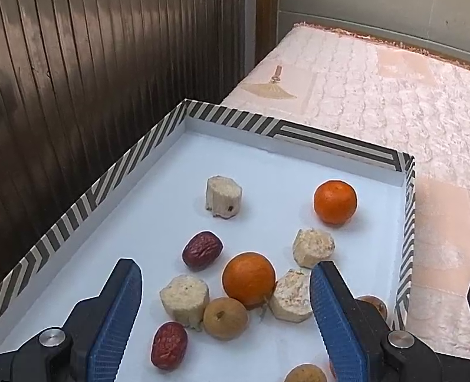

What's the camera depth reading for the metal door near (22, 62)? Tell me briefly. Estimated at 29.0 cm.
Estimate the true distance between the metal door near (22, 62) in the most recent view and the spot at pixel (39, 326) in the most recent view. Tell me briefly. Just about 24.2 cm.
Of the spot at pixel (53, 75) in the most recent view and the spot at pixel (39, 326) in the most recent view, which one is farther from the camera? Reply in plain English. The spot at pixel (53, 75) in the most recent view, by depth.
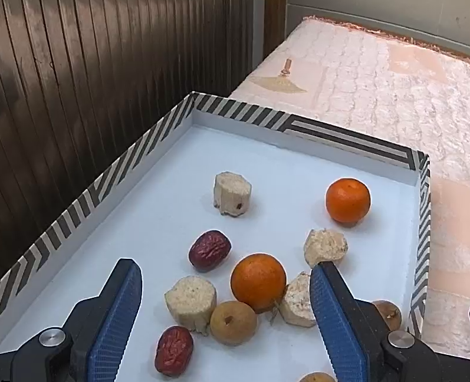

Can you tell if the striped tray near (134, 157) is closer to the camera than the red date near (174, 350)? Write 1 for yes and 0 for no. 0
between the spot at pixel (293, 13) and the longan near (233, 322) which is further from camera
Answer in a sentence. It's the spot at pixel (293, 13).
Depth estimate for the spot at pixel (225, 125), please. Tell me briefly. Around 34.0 cm.
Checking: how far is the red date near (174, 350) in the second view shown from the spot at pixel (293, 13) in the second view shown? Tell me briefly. approx 84.1 cm
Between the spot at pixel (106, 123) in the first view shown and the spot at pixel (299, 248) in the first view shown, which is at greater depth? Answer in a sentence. I think the spot at pixel (106, 123) in the first view shown.
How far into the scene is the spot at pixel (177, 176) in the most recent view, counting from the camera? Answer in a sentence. The depth is 29.9 cm.
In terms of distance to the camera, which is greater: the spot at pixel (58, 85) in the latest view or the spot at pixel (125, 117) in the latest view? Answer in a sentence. The spot at pixel (125, 117) in the latest view is further away.
